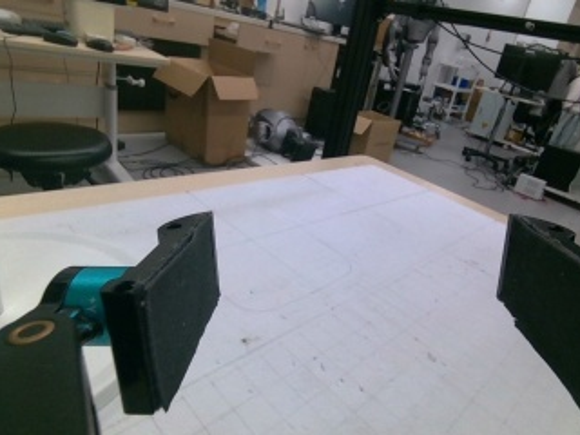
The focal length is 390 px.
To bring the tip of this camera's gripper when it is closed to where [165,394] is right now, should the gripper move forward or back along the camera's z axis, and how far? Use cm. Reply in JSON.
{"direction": "back", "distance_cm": 4.2}

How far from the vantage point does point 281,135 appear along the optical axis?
2.652m

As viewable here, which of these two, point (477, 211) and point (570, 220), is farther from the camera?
point (570, 220)

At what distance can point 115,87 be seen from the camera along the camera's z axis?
186.6 cm

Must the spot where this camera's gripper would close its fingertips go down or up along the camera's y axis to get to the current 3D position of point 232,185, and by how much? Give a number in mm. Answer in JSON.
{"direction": "up", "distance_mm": 50}

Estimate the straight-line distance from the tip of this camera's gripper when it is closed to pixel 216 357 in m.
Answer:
0.194

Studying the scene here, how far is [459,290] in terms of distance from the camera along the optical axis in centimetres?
39.7

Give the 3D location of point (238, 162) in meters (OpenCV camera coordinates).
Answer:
(-0.315, -0.344, 2.485)

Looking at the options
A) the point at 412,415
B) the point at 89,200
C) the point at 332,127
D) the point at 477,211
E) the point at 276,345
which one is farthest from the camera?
the point at 332,127

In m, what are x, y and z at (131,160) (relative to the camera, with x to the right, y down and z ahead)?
(-0.873, -0.317, 2.254)

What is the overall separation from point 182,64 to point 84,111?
66.2 cm

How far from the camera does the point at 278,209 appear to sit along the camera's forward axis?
500 mm

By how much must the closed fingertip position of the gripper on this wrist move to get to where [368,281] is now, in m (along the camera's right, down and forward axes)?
(0.060, 0.056, 0.273)

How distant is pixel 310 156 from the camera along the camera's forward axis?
2.581 m

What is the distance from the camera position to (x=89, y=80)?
203.3 centimetres

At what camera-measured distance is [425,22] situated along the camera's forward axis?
3.198 meters

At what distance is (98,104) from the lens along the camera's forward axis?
74.11 inches

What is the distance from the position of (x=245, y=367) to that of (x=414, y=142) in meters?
3.913

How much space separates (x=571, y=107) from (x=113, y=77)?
3.576 meters

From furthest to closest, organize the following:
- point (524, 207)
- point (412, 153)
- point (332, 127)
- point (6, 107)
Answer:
point (412, 153) > point (524, 207) > point (6, 107) > point (332, 127)

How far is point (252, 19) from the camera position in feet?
9.095

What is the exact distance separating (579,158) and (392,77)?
5.648 feet

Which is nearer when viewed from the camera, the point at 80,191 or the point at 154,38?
the point at 80,191

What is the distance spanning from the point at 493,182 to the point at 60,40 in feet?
10.108

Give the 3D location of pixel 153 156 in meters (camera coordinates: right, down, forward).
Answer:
(-0.788, -0.353, 2.351)

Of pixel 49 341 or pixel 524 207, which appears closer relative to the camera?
pixel 49 341

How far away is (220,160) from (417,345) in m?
2.221
